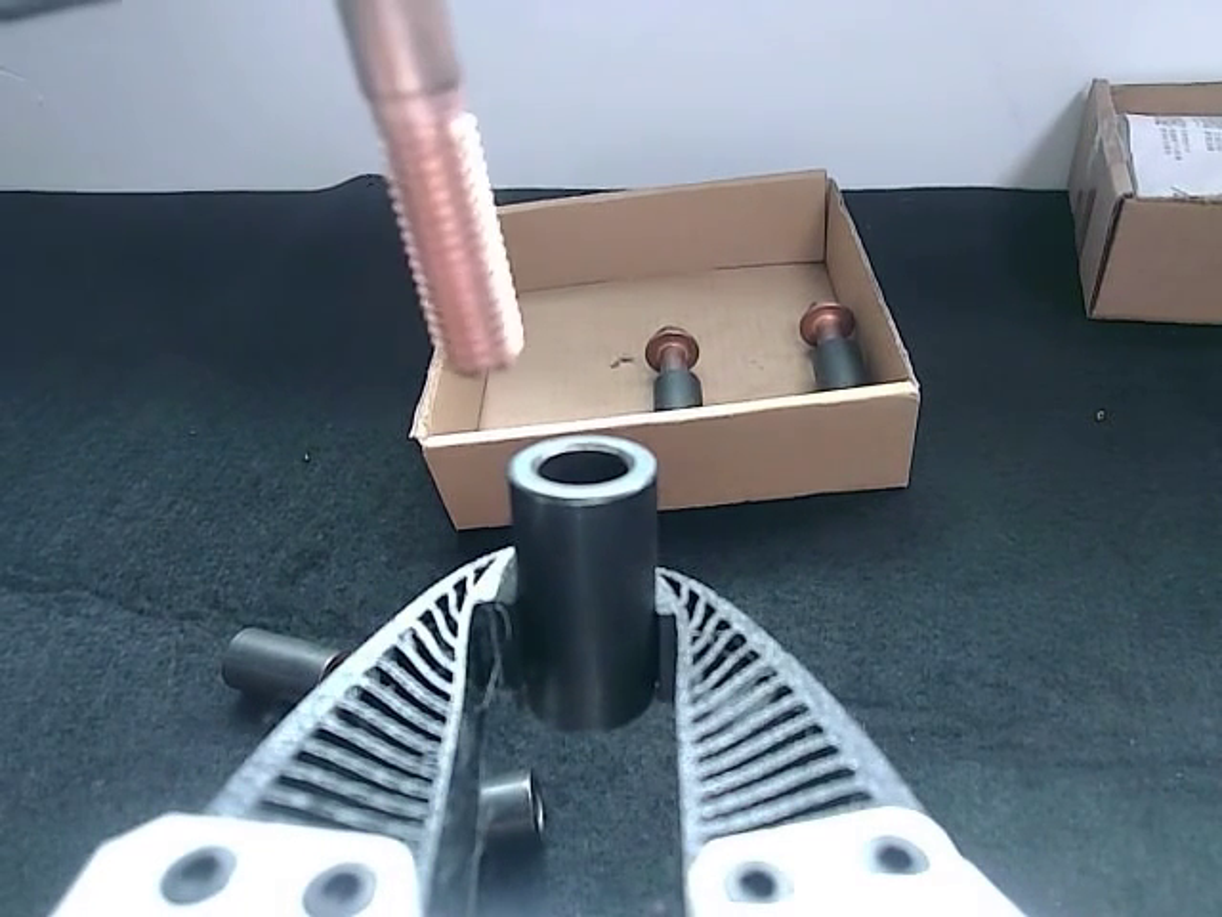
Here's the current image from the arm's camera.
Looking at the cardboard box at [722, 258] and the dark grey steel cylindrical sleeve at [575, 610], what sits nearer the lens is the dark grey steel cylindrical sleeve.
